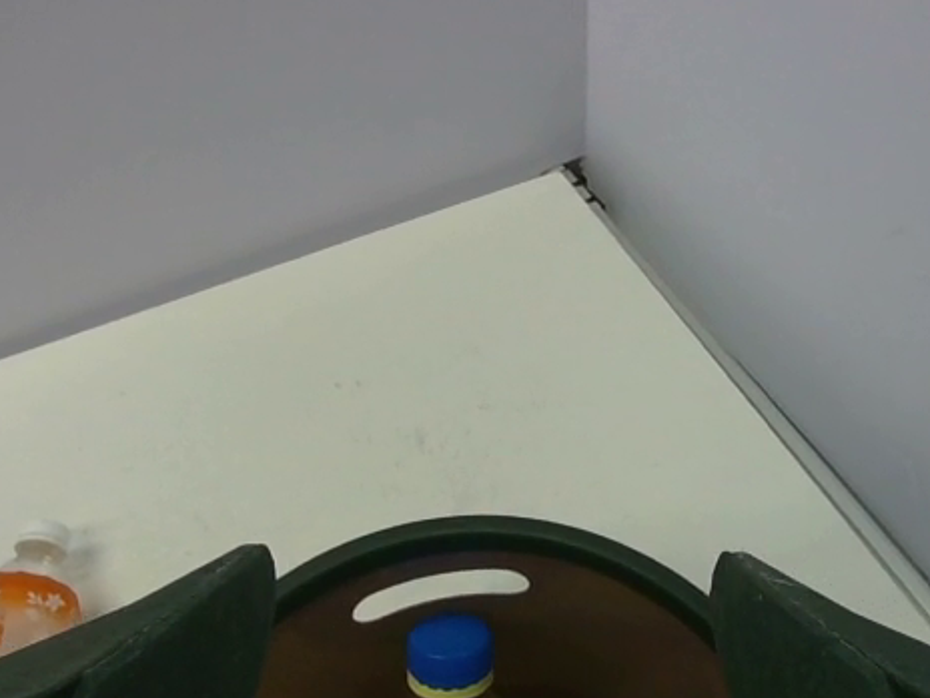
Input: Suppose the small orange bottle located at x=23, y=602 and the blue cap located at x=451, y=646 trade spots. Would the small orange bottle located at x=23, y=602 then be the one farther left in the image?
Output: no
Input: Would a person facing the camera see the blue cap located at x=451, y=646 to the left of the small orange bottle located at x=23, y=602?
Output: yes
